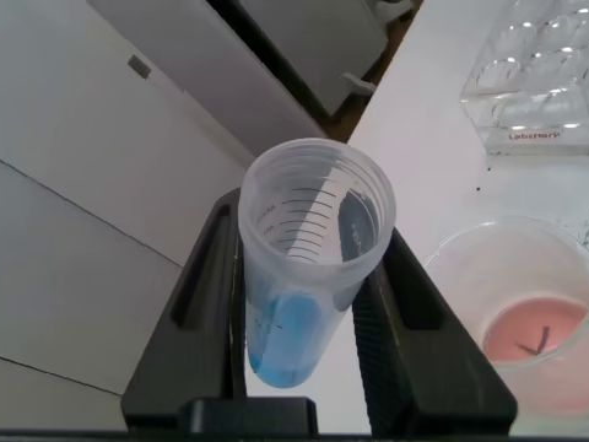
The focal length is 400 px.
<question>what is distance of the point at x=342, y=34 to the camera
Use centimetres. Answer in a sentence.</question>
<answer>The camera sees the point at x=342, y=34 at a depth of 162.2 centimetres.</answer>
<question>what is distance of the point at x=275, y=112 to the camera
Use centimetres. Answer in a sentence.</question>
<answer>The camera sees the point at x=275, y=112 at a depth of 114.1 centimetres.</answer>
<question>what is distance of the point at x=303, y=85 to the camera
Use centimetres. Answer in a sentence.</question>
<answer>The camera sees the point at x=303, y=85 at a depth of 162.5 centimetres.</answer>
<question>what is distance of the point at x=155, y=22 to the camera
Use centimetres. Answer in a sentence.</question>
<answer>The camera sees the point at x=155, y=22 at a depth of 90.9 centimetres.</answer>
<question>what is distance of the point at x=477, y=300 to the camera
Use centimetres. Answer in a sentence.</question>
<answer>The camera sees the point at x=477, y=300 at a depth of 30.3 centimetres.</answer>
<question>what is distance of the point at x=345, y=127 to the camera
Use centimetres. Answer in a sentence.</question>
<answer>The camera sees the point at x=345, y=127 at a depth of 171.9 centimetres.</answer>
